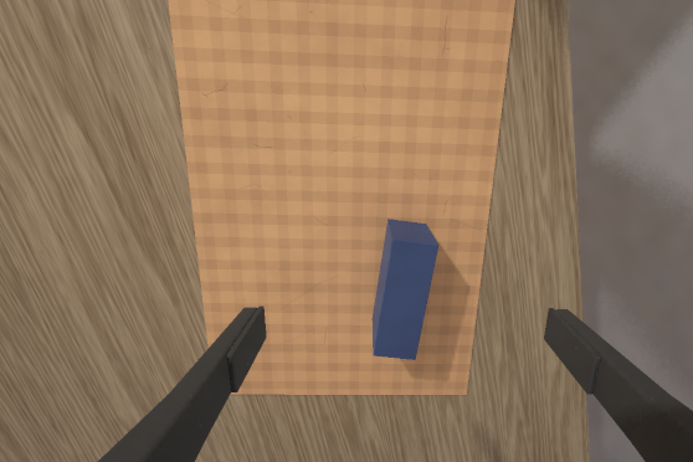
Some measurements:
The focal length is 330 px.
Q: Would you say the point at (258, 216) is left or right of the gripper? Use a full sentence.
A: Relative to my fingers, the point at (258, 216) is on my left.
Q: Lining up with the point at (432, 384) — what's the left/right and up/down move for the gripper? No need to be exact. Use a full sentence.
A: The planar move that aligns the end effector with the point at (432, 384) is 5 cm right and 18 cm down.
Q: Find the left/right offset of the point at (484, 340) relative to the tips of the gripper. No need to be exact. Use a full sentence.
A: The off-center distance of the point at (484, 340) from the gripper centerline is 9 cm right.
